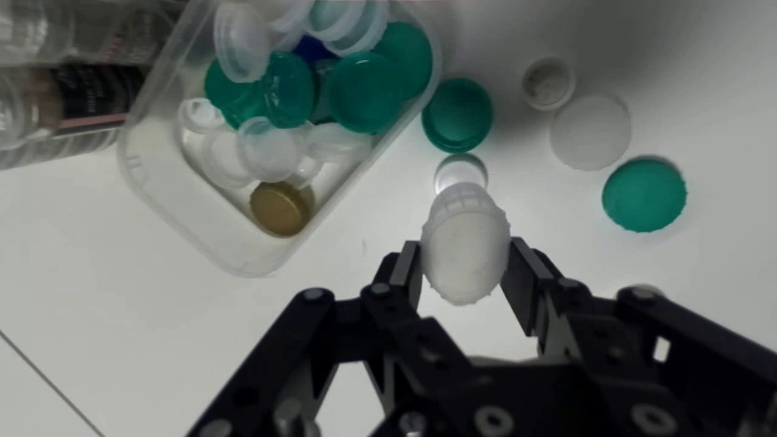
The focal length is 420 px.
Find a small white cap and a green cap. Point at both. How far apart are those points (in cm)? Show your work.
Small white cap: pixel (338, 146), depth ≈ 24.3 cm
Green cap: pixel (643, 195), depth ≈ 22.7 cm
Offset in the image plane ≈ 17.1 cm
Depth offset = 24.3 - 22.7 = 1.6 cm
Total distance = sqrt(offset in the image plane^2 + depth offset^2) = sqrt(17.1^2 + 1.6^2) = 17.2 cm
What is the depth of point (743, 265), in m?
0.23
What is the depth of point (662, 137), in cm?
22.2
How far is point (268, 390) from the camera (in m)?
0.09
